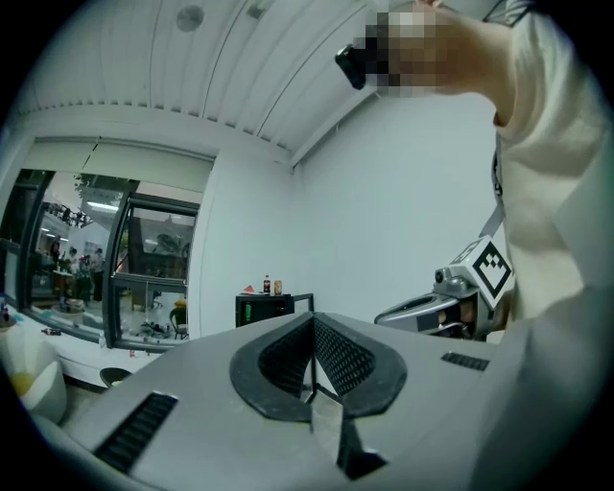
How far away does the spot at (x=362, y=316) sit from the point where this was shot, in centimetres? 90.7 cm
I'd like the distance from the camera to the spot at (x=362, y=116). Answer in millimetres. 1172 mm
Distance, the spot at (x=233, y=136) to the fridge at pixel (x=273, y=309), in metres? 1.982 m
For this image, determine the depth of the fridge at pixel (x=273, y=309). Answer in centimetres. 109.7 cm
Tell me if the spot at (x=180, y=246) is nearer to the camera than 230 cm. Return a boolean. True
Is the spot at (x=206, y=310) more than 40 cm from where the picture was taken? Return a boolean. True
